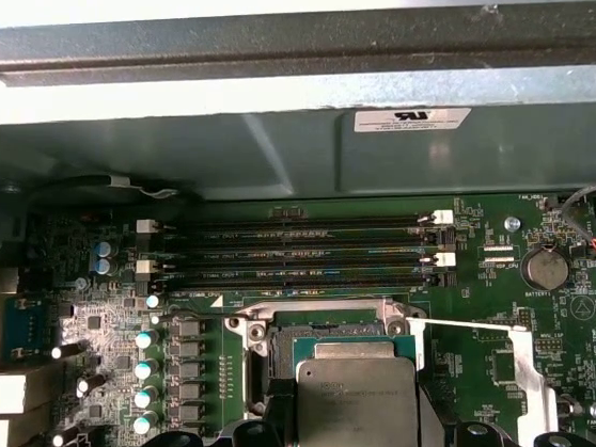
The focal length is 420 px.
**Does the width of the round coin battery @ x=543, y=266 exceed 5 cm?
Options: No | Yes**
No

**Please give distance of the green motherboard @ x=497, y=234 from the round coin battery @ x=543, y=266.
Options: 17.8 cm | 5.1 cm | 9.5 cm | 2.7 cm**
2.7 cm

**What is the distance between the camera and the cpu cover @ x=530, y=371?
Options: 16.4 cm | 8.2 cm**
16.4 cm

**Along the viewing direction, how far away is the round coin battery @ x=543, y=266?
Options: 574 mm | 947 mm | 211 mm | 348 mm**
211 mm

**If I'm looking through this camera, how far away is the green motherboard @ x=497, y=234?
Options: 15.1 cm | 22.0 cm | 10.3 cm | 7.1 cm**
22.0 cm

